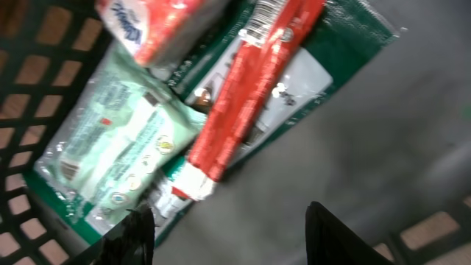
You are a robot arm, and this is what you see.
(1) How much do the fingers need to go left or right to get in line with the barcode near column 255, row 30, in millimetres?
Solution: 12 millimetres to the right.
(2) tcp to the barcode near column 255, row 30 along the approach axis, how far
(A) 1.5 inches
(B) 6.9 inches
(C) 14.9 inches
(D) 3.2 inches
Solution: D
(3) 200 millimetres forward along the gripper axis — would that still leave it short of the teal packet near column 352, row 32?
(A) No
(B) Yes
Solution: A
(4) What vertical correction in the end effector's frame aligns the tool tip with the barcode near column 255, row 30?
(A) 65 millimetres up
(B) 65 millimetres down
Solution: A
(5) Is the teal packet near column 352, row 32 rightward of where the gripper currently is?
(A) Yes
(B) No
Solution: A
